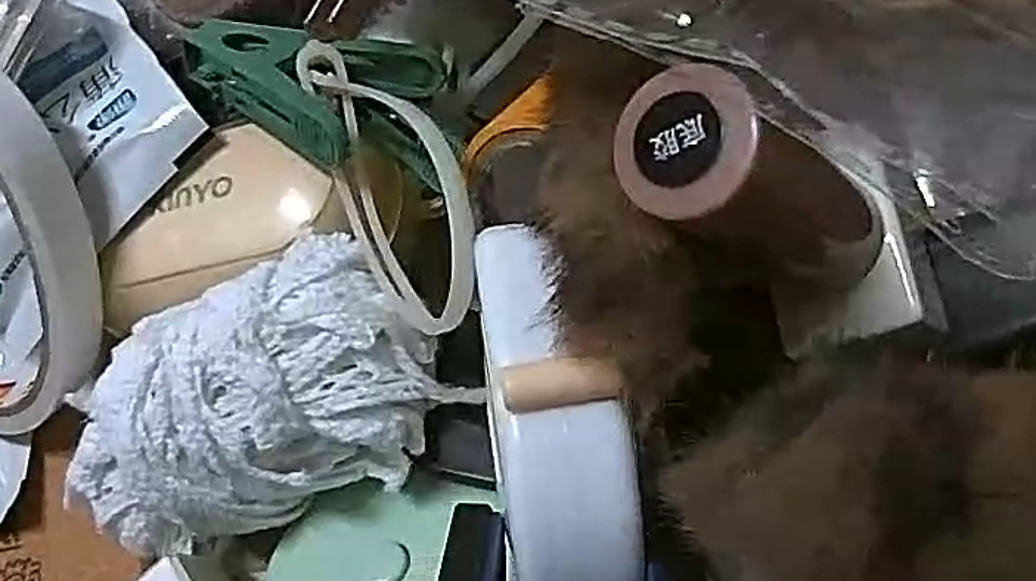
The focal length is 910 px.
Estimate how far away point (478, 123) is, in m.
0.151
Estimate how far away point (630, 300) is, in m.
0.099
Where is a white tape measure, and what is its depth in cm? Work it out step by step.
Location: (573, 468)
Edge pixels: (494, 439), (631, 426)
Span in pixels = sqrt((631 - 494)^2 + (439 - 426)^2) = 138 px
Actual span: about 1.5 cm
Depth = focal length * actual span / span in pixels = 910 * 1.5 / 138 = 9.9 cm
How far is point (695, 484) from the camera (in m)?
0.097
